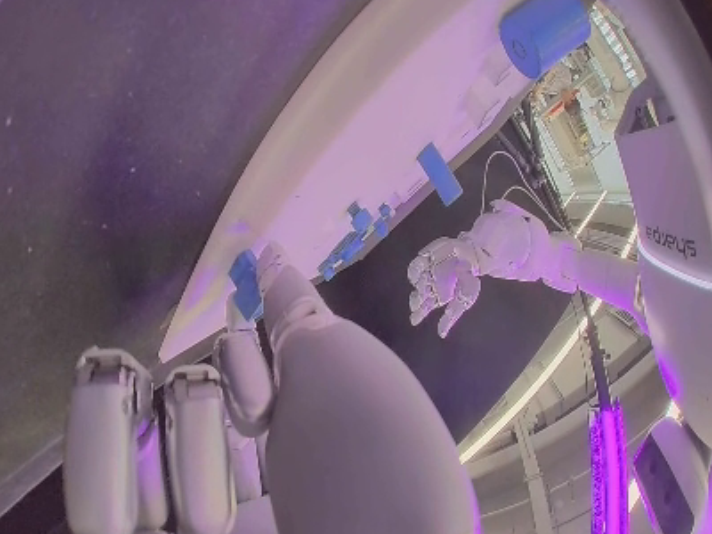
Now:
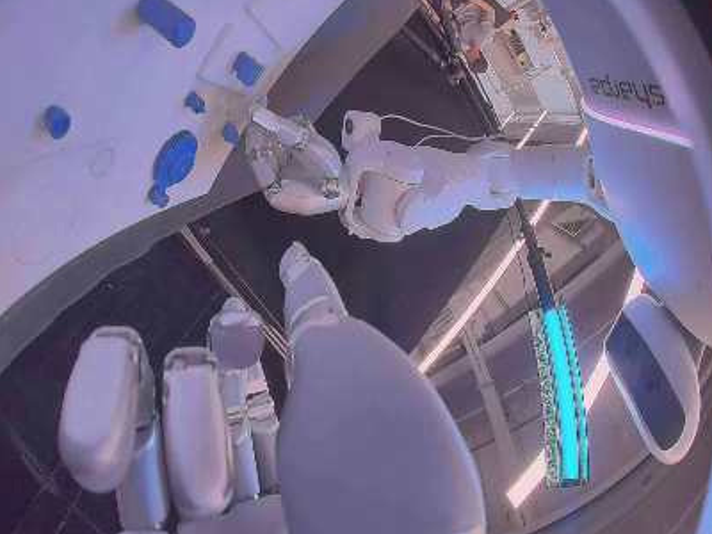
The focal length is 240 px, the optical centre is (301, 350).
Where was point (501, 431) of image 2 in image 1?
[543, 527]
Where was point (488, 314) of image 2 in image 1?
[542, 403]
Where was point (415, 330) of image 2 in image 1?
[471, 416]
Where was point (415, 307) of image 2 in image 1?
[478, 390]
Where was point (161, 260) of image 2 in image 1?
hidden
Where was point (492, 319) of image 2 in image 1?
[545, 409]
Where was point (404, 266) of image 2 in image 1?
[472, 349]
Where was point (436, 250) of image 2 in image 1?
[503, 337]
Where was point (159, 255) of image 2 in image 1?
hidden
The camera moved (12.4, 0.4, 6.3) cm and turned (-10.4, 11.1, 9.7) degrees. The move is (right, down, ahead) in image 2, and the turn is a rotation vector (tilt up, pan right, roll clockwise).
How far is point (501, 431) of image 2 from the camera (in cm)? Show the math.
Match in image 1: (543, 527)
Lens distortion: too large to triangulate
Estimated depth ~ 179.7 cm
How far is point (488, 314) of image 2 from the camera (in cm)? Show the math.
Match in image 1: (542, 403)
Lens distortion: too large to triangulate
Estimated depth ~ 293.9 cm
